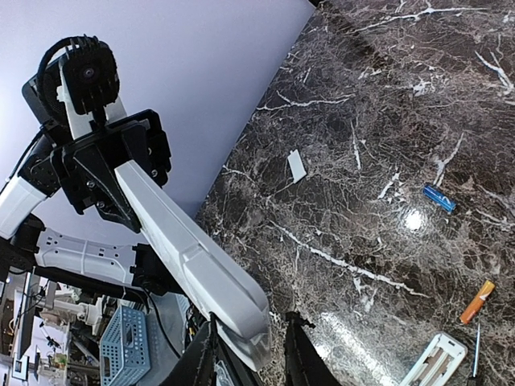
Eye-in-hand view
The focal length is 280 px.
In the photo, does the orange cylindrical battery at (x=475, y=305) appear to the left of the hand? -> No.
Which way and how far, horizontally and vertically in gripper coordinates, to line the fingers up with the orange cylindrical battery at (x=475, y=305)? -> Go 19.6 cm to the right and 7.4 cm down.
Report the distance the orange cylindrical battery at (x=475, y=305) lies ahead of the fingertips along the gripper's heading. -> Something like 5.0 cm.
